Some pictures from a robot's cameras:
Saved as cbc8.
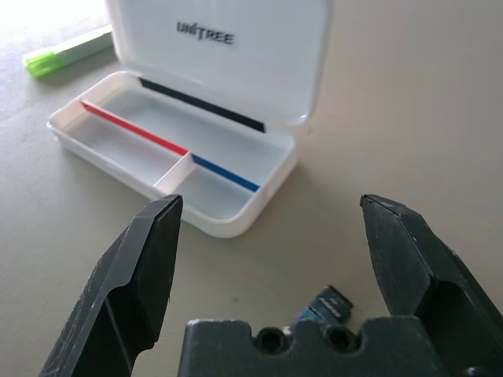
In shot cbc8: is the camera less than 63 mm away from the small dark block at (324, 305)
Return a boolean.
False
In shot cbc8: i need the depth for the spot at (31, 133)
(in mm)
280 mm.
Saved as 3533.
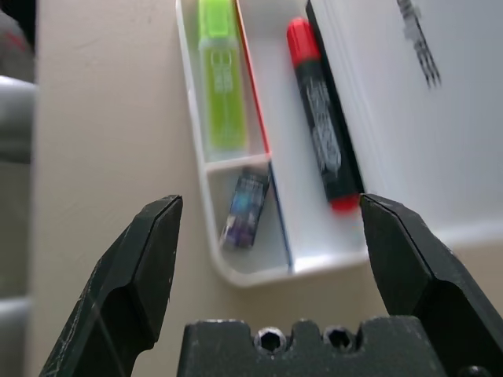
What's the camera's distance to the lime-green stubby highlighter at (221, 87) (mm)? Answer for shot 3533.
181 mm.
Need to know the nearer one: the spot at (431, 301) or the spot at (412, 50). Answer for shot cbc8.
The spot at (431, 301).
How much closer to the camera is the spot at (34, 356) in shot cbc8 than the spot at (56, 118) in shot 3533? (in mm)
30 mm.
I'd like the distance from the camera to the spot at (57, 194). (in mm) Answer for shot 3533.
175 mm.
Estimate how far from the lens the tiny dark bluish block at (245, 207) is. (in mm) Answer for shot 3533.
162 mm.
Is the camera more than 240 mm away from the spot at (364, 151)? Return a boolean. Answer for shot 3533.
False
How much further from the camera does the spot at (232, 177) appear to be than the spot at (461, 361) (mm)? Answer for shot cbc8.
138 mm.
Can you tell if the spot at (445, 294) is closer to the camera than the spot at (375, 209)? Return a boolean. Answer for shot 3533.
True
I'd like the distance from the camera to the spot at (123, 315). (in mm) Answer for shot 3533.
79 mm.
